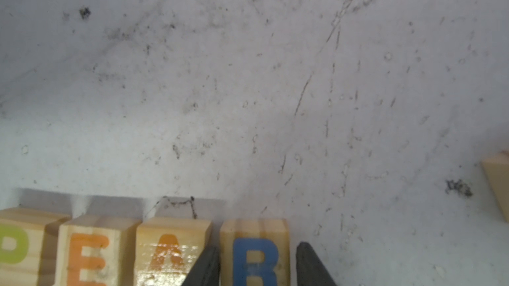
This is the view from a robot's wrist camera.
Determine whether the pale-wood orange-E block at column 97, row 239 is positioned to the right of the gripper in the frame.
No
